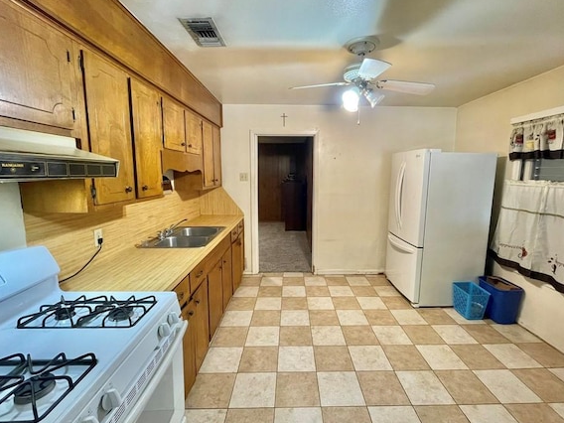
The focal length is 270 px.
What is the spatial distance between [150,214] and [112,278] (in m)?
0.96

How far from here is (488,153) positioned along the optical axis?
8.67 ft

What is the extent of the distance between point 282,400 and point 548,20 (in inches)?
114

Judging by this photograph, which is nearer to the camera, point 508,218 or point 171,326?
point 171,326

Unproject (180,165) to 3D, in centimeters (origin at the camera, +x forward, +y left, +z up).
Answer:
(232, 86, 40)

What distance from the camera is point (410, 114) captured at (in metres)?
3.54

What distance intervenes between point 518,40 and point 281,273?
3459 mm

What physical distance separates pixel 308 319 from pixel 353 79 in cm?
227

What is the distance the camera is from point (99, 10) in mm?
1368

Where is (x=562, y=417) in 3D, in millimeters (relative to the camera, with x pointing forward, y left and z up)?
(1567, -1744, -1279)

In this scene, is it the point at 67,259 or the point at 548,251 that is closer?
the point at 67,259

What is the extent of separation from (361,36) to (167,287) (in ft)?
6.42

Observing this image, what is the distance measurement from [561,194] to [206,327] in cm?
311

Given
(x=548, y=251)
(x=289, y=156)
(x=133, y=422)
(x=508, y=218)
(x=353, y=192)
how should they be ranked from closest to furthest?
(x=133, y=422) < (x=548, y=251) < (x=508, y=218) < (x=353, y=192) < (x=289, y=156)

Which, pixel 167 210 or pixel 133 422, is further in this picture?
pixel 167 210

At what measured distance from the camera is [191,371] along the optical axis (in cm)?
182

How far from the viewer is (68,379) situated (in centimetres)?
76

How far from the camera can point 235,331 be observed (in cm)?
256

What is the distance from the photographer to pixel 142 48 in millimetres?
1728

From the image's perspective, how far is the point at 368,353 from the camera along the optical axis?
2.20 metres

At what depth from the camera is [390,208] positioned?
11.3ft

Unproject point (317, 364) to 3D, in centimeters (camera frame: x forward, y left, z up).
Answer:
(209, -28, -121)

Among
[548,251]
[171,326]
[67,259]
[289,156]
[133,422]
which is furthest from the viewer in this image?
[289,156]
